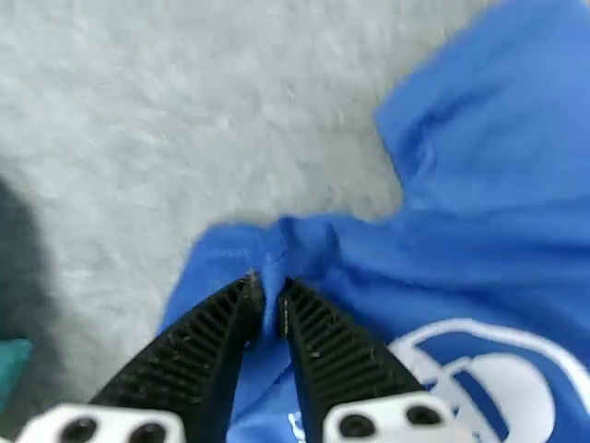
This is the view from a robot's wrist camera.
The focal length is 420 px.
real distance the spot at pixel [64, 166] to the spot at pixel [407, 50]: 159 mm
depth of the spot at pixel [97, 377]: 189 mm
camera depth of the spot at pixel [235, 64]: 184 mm
